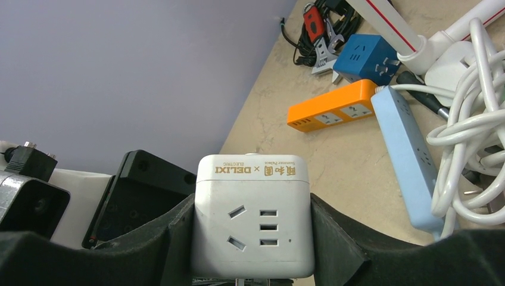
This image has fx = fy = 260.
Starting your eye at the white DELIXI cube socket at [253, 243] in the image and moving it to the orange block at [342, 105], does your gaze move left or right?

right

In the camera view, does sliding the orange block at [342, 105] away from the white DELIXI cube socket at [253, 243] mean moving it right or left?

right

With y measured upward from the image's bottom edge, which of the white DELIXI cube socket at [253, 243] or the orange block at [342, 105] comes first when sorting by y descending?

the orange block

